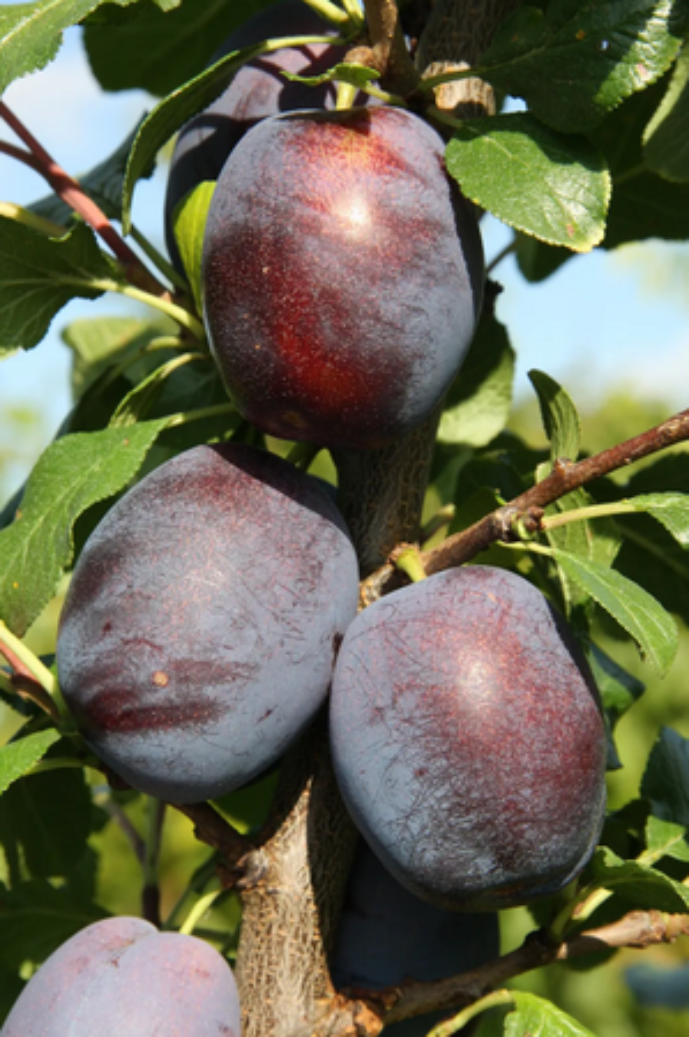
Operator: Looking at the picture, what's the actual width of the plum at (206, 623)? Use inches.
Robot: 1.6
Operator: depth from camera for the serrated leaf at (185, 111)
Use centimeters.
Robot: 26.8
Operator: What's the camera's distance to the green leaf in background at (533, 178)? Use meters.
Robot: 0.253
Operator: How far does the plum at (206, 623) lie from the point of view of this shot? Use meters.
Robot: 0.243
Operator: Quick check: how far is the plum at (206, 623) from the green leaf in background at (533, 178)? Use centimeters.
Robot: 8.5
